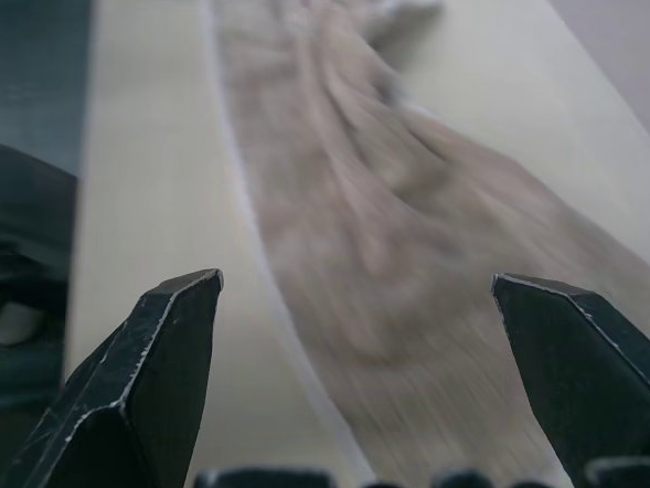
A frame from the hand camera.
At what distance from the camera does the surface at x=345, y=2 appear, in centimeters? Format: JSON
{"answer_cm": 33.7}
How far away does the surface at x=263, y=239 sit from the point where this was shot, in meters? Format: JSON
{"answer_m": 0.229}
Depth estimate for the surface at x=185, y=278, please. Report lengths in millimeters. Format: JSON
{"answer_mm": 93}
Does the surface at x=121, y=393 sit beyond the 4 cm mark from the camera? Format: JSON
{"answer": true}
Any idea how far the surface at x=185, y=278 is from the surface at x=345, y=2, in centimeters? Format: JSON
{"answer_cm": 31.6}
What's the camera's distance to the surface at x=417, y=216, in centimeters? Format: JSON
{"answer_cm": 24.0}
